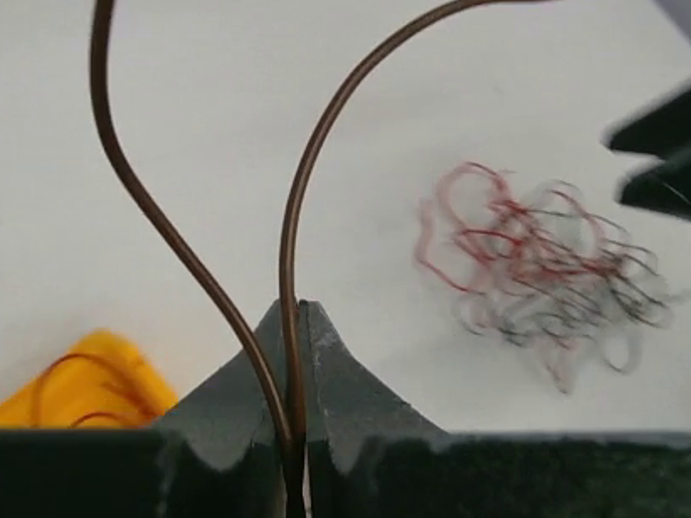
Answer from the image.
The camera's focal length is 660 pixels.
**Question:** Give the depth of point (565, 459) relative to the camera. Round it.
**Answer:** approximately 3 centimeters

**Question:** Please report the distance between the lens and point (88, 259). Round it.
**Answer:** approximately 55 centimeters

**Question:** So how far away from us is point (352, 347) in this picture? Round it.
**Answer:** approximately 56 centimeters

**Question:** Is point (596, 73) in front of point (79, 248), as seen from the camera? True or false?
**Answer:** false

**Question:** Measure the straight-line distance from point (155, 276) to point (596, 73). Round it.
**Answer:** approximately 55 centimeters

